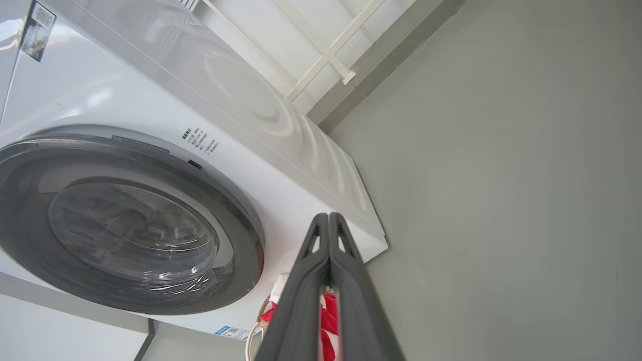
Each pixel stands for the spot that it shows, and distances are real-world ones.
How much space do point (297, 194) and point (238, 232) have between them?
0.131m

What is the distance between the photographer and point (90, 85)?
0.325 m

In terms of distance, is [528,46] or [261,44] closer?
[528,46]

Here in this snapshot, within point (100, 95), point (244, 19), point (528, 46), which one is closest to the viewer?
point (100, 95)

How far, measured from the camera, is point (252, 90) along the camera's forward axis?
1.982 ft

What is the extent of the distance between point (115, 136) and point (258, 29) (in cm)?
98.2

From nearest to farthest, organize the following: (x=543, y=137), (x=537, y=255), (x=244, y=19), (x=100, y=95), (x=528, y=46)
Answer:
(x=100, y=95) → (x=537, y=255) → (x=543, y=137) → (x=528, y=46) → (x=244, y=19)

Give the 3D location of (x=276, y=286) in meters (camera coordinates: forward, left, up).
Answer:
(0.579, 0.103, -0.255)

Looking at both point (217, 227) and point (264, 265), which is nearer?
point (217, 227)

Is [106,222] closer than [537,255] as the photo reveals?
No

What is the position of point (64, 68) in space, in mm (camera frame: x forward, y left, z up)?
(309, 340, 145)

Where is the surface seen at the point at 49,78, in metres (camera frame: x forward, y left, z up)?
(0.313, 0.367, 0.135)

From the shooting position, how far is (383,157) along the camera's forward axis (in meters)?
0.836

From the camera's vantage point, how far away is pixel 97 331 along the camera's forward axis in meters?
1.277

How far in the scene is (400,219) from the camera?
64.0cm

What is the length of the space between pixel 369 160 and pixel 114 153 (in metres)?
0.719

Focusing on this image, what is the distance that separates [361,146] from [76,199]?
0.829 metres

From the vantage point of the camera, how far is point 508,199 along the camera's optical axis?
468mm

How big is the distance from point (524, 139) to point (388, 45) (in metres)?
0.794

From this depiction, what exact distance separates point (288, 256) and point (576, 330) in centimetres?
49.4

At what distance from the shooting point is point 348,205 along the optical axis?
57.8 centimetres

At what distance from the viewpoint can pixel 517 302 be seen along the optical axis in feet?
1.237

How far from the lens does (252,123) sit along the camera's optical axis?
483 millimetres
